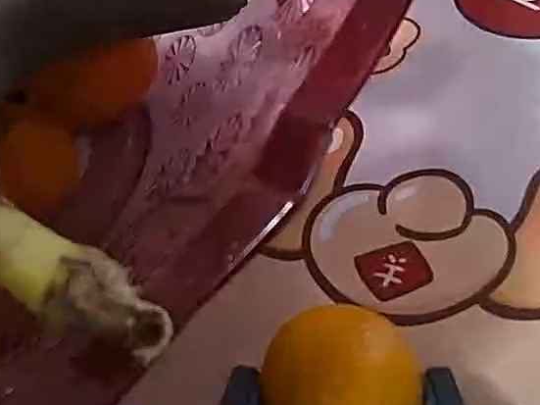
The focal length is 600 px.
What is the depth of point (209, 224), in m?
0.078
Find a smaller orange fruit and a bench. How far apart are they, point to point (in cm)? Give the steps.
Smaller orange fruit: at (341, 387), depth ≈ 10.6 cm
Bench: at (535, 142), depth ≈ 16.2 cm
Offset across the image ≈ 7.6 cm
Depth offset = 16.2 - 10.6 = 5.6 cm
Straight-line distance = √(offset across the image² + depth offset²) = √(7.6² + 5.6²) = 9.4 cm
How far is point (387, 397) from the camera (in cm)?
10.7
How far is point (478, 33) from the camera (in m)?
0.191
